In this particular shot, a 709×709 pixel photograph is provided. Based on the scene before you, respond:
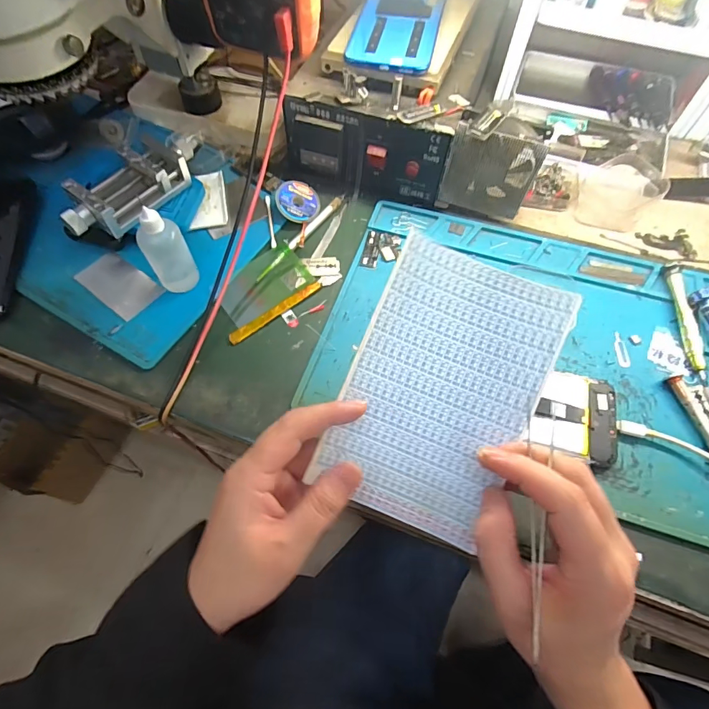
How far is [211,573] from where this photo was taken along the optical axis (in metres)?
0.220

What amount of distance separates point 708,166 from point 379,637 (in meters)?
0.604

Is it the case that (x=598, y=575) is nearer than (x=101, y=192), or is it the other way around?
(x=598, y=575)

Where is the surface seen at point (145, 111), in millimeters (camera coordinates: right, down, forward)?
(-250, -289, 493)

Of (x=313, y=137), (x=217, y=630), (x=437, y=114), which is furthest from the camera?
(x=313, y=137)

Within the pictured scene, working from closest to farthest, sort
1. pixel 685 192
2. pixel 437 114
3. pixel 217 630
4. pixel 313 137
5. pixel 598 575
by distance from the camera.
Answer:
1. pixel 598 575
2. pixel 217 630
3. pixel 437 114
4. pixel 313 137
5. pixel 685 192

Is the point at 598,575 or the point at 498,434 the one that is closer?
the point at 598,575

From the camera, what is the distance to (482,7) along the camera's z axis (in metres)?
0.449

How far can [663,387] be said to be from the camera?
339mm

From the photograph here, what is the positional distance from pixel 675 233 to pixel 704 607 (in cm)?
33.8

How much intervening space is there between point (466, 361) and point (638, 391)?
179 mm

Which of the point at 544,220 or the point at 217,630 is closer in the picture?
the point at 217,630

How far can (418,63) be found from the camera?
1.225 ft

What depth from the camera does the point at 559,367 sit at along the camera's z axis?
35.3 cm

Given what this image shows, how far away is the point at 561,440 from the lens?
1.020 ft

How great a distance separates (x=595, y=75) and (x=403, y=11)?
0.282m

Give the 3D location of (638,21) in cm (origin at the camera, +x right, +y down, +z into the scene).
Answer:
(29.0, -33.9, 44.0)

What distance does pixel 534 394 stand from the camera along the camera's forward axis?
0.251 meters

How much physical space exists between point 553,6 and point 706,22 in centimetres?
14.3

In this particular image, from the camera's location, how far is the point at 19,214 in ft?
1.371

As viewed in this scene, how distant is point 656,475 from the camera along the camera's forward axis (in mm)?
307

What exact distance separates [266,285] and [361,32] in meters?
0.253

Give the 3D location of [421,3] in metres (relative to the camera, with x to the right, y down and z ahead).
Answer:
(0.067, -0.350, 0.425)
